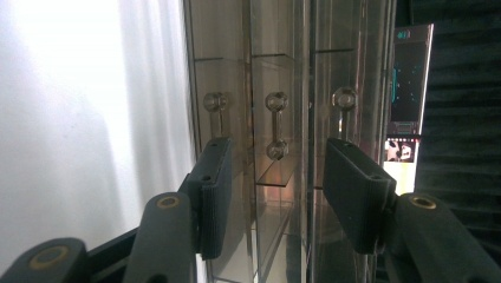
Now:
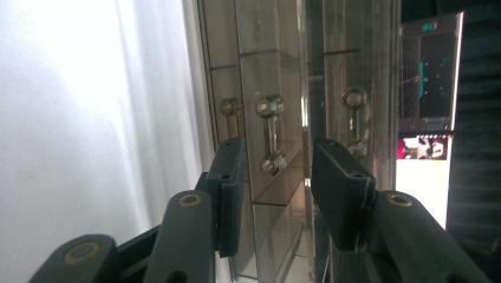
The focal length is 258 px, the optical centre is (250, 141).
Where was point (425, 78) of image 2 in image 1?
[398, 84]
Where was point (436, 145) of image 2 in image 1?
[405, 148]
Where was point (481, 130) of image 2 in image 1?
[444, 135]
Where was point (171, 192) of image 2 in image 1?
[147, 191]
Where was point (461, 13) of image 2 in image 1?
[431, 25]
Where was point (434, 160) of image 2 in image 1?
[402, 163]
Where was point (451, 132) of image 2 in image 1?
[419, 136]
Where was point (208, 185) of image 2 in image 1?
[189, 187]
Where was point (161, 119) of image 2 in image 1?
[137, 112]
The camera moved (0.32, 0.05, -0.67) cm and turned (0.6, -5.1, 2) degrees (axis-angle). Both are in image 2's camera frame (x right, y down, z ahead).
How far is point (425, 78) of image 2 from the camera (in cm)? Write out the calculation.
Match in image 1: (398, 84)
Lens distortion: small
With the camera's turn undone = (398, 84) rotated by (-0.6, 5.1, -2) degrees = (428, 78)
Shift in x = 428 - 425 = 3 px, too small to triangulate
Depth ≈ 121.8 cm
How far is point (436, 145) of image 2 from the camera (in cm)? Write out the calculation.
Match in image 1: (405, 148)
Lens distortion: small
With the camera's turn undone = (405, 148) rotated by (-0.6, 5.1, -2) degrees = (438, 145)
Shift in x = 438 - 436 = 2 px, too small to triangulate
Depth ≈ 139.0 cm
